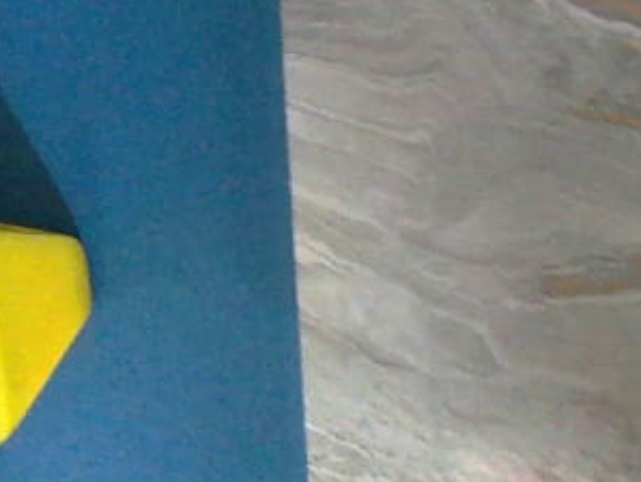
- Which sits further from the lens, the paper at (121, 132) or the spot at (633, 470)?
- The paper at (121, 132)
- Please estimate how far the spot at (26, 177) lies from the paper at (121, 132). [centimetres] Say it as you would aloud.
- Four centimetres
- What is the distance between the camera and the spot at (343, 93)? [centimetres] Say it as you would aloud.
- Twelve centimetres
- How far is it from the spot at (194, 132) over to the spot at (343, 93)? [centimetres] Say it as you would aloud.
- Three centimetres
